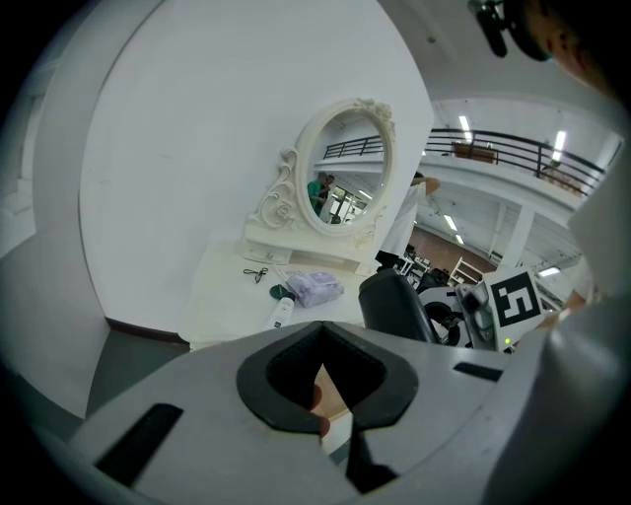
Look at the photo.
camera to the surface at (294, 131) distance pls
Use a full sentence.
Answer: The surface at (294, 131) appears at a camera distance of 482 mm.
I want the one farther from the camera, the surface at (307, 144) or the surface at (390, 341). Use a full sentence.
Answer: In this photo, of the surface at (307, 144) and the surface at (390, 341), the more distant one is the surface at (307, 144).
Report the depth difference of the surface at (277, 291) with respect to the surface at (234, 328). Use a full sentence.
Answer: The depth of the surface at (277, 291) minus the depth of the surface at (234, 328) comes out to 147 mm.
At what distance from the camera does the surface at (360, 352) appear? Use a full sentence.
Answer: The range from the camera to the surface at (360, 352) is 67 mm.
